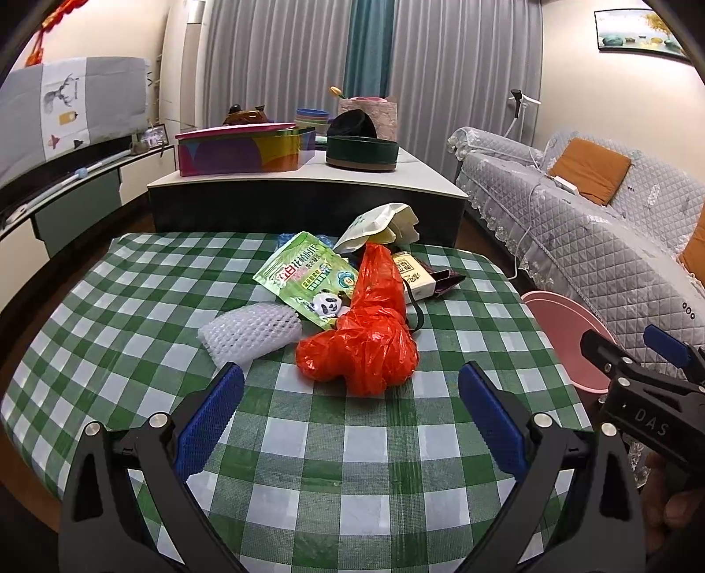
Question: Estimate the distance from the camera to the cream box at (412, 275).
[a] 25 inches
[b] 13 inches
Answer: b

Question: Find the distance between the cream box at (412, 275) and the surface at (228, 266).
[a] 2 inches
[b] 10 inches
[c] 3 inches
[d] 6 inches
Answer: b

Question: Tell me by how much the surface at (210, 232) is farther from the camera than the green checked table at (132, 308).
[a] 10 inches
[b] 15 inches
[c] 22 inches
[d] 7 inches
Answer: d

Question: what is distance of the crumpled paper bag at (379, 222) to the camera
[a] 13 inches
[b] 5 inches
[c] 21 inches
[d] 8 inches
Answer: a

Question: distance camera the red plastic bag at (366, 339)
[a] 15 inches
[b] 30 inches
[c] 7 inches
Answer: c

Question: Can you tell how far the low cabinet at (304, 198) is from the camera?
[a] 16 inches
[b] 6 inches
[c] 10 inches
Answer: a

Question: What distance is the green pouch at (309, 277) from the camera at?
[a] 26 inches
[b] 17 inches
[c] 40 inches
[d] 11 inches
Answer: d

Question: Depth reading at the pink bin at (569, 339)?
[a] 12 inches
[b] 17 inches
Answer: b

